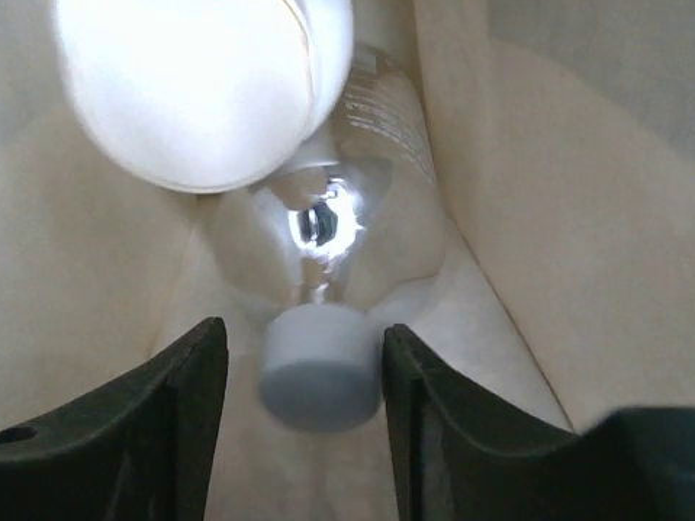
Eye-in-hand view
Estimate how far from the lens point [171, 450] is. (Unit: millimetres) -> 87 mm
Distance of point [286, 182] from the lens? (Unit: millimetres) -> 159 mm
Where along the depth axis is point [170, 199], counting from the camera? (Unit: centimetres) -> 22.2 cm
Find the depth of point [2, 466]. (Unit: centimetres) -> 4.5 cm
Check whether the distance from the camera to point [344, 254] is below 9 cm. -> no
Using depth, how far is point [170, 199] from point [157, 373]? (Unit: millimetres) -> 135 mm
